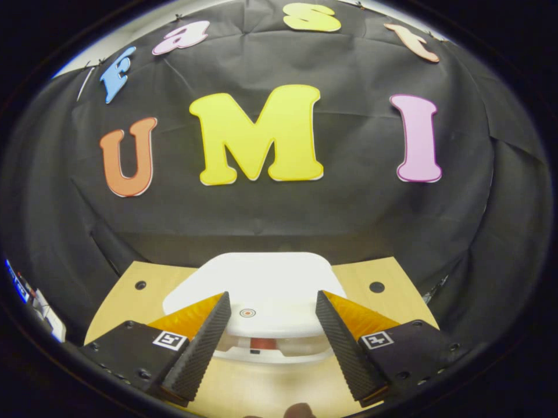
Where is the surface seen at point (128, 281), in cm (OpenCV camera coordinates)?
(-59.8, 32.1, 49.4)

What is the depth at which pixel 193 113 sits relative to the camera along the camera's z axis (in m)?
0.414

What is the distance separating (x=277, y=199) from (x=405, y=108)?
0.483m

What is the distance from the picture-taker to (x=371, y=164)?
44.0 centimetres

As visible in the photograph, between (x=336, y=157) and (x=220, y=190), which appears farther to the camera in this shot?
(x=220, y=190)

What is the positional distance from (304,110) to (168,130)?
38.9cm

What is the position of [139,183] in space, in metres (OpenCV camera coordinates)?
(-0.460, -0.102, 0.485)

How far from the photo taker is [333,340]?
8.7 centimetres

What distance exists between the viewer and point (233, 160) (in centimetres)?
46.9

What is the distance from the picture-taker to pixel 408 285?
0.466m

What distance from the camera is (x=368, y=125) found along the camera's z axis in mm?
402

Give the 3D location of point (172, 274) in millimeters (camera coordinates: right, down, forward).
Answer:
(-396, 276, 573)

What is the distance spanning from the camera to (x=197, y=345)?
6.2 centimetres

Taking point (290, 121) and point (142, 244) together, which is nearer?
point (290, 121)

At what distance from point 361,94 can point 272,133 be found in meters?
0.282

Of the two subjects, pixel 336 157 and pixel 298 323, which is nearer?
pixel 298 323

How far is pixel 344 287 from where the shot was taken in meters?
0.516

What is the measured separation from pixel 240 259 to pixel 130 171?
1.771 ft

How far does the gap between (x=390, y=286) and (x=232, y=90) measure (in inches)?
32.33

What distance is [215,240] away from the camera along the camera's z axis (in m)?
0.563

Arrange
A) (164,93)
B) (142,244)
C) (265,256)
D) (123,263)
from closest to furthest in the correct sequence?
(265,256) → (164,93) → (142,244) → (123,263)

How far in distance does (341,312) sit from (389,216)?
1.638 ft

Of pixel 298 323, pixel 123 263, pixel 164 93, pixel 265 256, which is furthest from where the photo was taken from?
pixel 123 263
